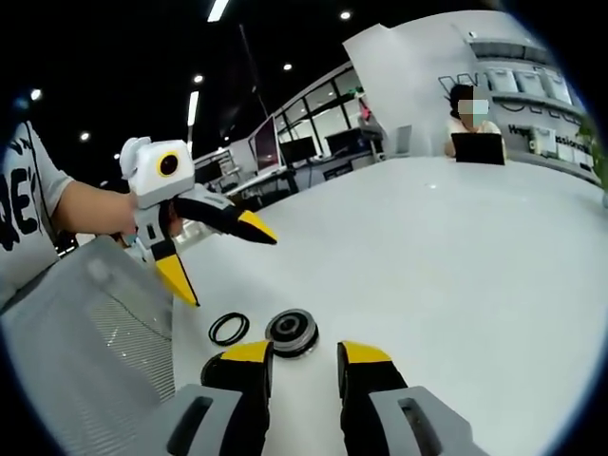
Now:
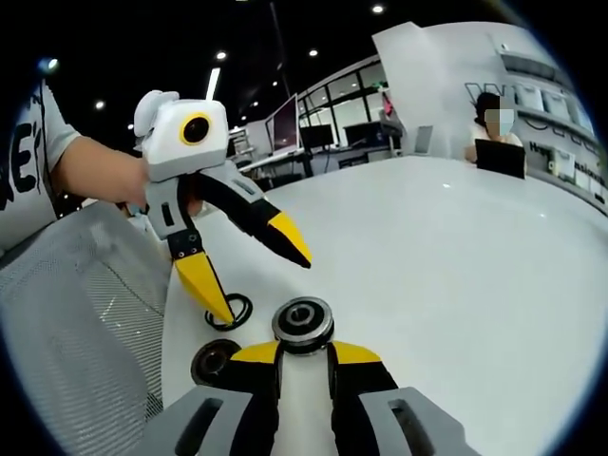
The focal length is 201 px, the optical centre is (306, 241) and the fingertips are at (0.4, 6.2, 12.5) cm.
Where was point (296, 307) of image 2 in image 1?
[284, 318]
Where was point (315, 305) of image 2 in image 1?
[301, 316]
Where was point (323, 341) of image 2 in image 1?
[309, 345]
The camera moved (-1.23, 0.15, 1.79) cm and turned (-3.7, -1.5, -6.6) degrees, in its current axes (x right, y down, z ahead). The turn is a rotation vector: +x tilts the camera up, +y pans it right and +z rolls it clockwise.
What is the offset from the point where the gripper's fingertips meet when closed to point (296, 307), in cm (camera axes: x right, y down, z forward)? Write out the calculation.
Same point in image 1: (284, 318)
Lens distortion: too large to triangulate
Depth by eye ≈ 13.6 cm
Right of the camera ≈ -0.6 cm
Down from the camera ≈ 4.6 cm
From the fingertips = (right, down, depth) - fingertips = (-0.6, 4.6, 13.6) - (0.4, 6.2, 12.5) = (-1.0, -1.6, 1.1) cm
Would closing now pinch that exact spot? maybe
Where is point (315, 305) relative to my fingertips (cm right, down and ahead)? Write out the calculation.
Same point in image 1: (301, 316)
Lens distortion: too large to triangulate
Depth by eye ≈ 13.5 cm
Right of the camera ≈ 0.7 cm
Down from the camera ≈ 4.5 cm
From the fingertips = (right, down, depth) - fingertips = (0.7, 4.5, 13.5) - (0.4, 6.2, 12.5) = (0.3, -1.7, 1.0) cm
Would closing now pinch that exact spot? maybe
